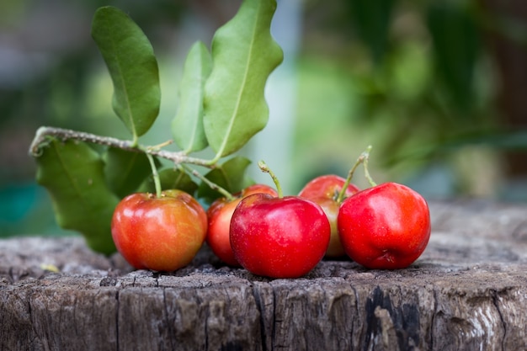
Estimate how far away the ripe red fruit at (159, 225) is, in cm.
28.4
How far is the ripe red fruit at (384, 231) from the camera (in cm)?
28.0
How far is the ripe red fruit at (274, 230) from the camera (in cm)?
27.2
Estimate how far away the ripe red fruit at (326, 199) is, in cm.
30.2
